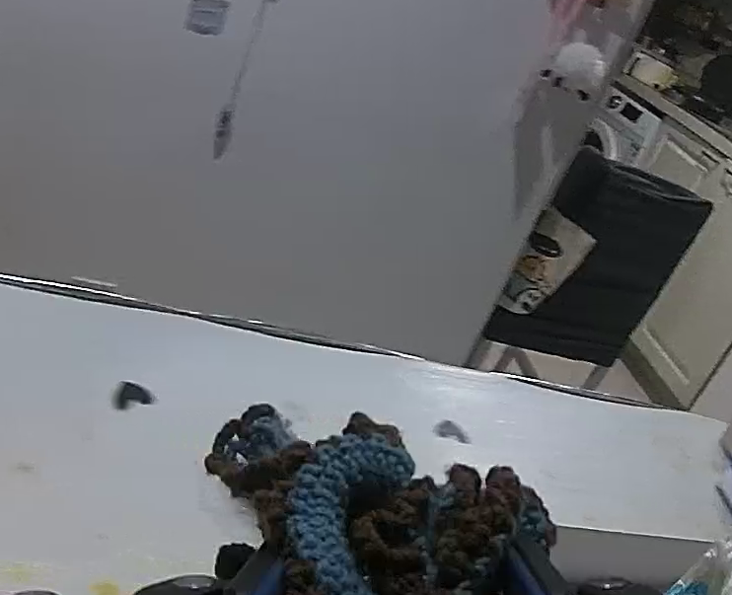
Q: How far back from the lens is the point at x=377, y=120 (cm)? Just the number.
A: 118.6
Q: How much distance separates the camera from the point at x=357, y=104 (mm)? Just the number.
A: 1166
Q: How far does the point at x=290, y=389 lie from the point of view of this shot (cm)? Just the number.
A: 57.0
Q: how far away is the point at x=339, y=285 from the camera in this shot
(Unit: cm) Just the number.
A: 133.6
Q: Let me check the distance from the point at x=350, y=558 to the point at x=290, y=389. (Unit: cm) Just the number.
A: 44.4
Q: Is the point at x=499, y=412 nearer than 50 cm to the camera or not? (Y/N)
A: N
